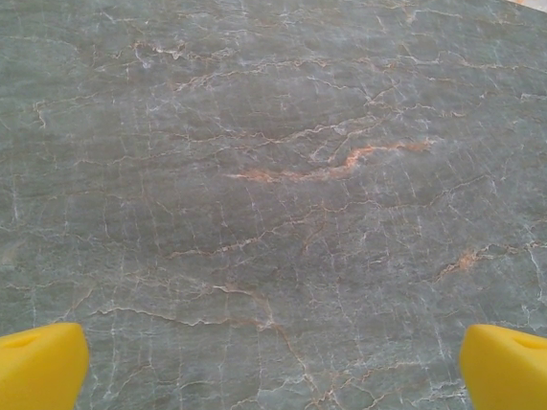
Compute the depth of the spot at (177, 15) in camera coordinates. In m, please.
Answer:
0.316
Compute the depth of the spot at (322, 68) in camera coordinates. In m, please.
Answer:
0.328
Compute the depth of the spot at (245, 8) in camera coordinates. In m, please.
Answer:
0.338
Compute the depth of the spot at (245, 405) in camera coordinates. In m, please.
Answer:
0.207
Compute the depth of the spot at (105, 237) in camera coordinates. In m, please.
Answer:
0.227
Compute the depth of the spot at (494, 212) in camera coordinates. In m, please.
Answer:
0.304
